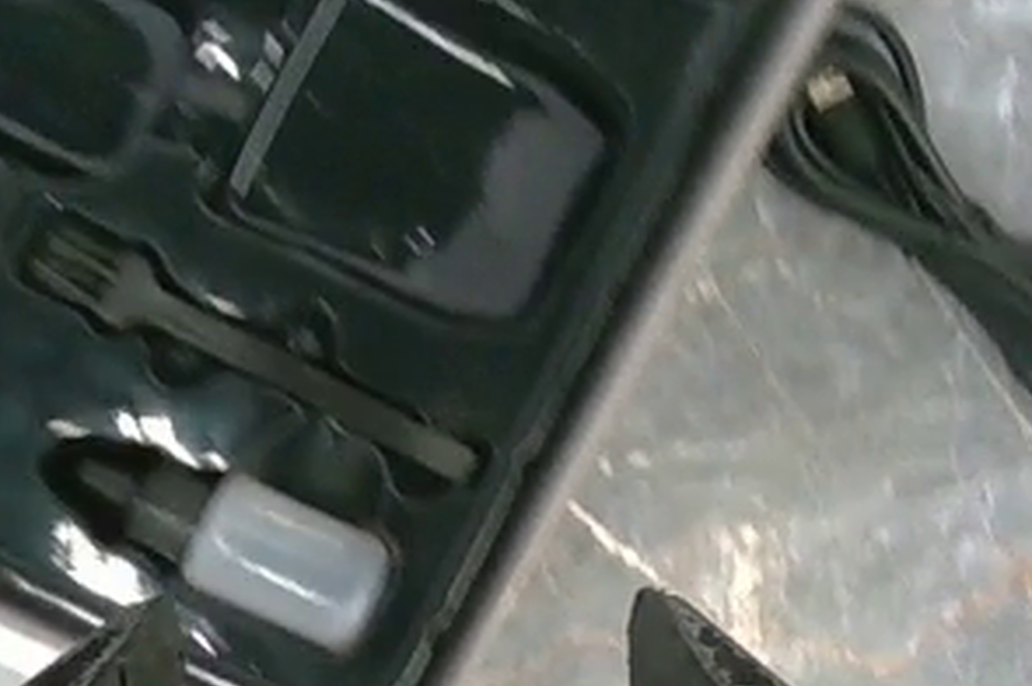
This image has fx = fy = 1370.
Q: How much jaw opening does the small bottle require?
A: Approx. 2.0 cm
Q: Measure the small bottle for me, longest side.
A: Approx. 5.8 cm
